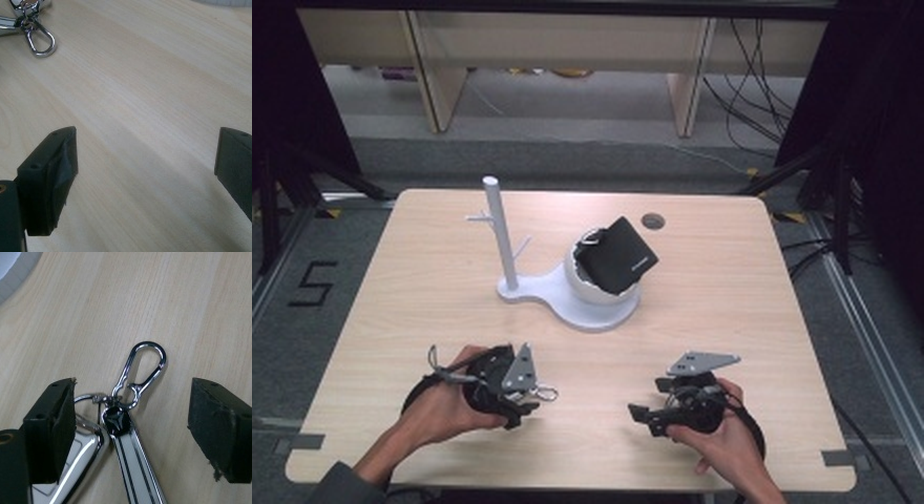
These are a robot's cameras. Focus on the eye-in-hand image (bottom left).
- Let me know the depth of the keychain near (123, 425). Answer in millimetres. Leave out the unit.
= 127
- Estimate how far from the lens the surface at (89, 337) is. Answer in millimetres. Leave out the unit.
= 154
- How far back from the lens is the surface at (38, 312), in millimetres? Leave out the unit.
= 167
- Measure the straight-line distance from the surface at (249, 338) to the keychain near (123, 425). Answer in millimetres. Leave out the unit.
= 87
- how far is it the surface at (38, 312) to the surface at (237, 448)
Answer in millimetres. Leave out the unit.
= 156
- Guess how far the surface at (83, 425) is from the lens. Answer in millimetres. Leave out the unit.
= 125
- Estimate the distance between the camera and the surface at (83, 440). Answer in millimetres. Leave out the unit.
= 121
